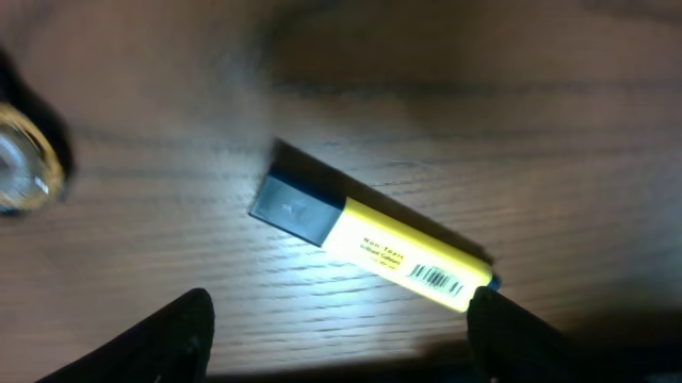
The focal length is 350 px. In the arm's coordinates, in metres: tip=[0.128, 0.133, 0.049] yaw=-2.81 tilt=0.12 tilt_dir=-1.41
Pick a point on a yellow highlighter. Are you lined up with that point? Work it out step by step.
Yellow highlighter: pixel (360, 235)
Where the gripper would land: (335, 238)
Error right in the picture ~ 0.011 m
Error up in the picture ~ 0.001 m
Picture right, in the arm's axes = (cos(yaw), sin(yaw)) = (cos(-2.81), sin(-2.81)) = (-0.946, -0.326)
Picture up, in the arm's axes = (-sin(yaw), cos(yaw)) = (0.326, -0.946)
Move = error right * picture right + error up * picture up = 0.011 * (-0.946, -0.326) + 0.001 * (0.326, -0.946) = (-0.010, -0.005) m
Goal = tip + move = (0.128, 0.133) + (-0.010, -0.005) = (0.118, 0.128) m
Distance to move = sqrt((-0.010)**2 + (-0.005)**2) = 0.011 m
Lined up (within 0.02 m)? 0.011 < 0.02, so yes
